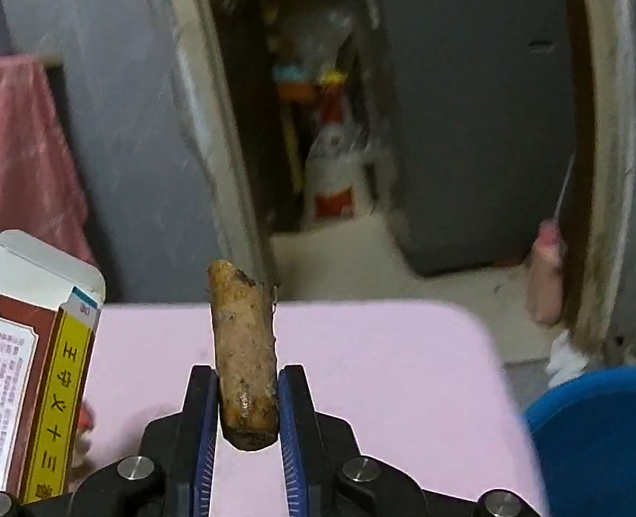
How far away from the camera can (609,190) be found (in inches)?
29.58

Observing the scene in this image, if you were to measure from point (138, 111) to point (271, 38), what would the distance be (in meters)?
0.96

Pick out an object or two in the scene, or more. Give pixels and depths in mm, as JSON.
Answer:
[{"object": "brown stub", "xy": [241, 357], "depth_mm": 119}]

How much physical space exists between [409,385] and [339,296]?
1.01m

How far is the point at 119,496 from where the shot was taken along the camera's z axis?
0.219 ft

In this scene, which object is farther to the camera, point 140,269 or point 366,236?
point 366,236

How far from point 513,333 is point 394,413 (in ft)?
2.88

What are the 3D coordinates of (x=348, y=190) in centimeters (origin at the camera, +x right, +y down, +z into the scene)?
(11.3, -24.3, 167.3)

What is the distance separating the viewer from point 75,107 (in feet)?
2.22

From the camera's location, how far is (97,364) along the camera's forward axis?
295 millimetres

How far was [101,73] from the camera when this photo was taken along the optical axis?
0.66 meters

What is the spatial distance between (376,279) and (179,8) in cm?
89.3

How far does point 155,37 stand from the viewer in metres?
0.64

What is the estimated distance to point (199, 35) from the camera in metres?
0.65

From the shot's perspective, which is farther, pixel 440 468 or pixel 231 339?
pixel 440 468

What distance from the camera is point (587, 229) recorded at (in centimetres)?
83.2

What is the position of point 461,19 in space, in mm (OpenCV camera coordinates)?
(353, -545, 947)

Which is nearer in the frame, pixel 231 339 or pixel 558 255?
pixel 231 339
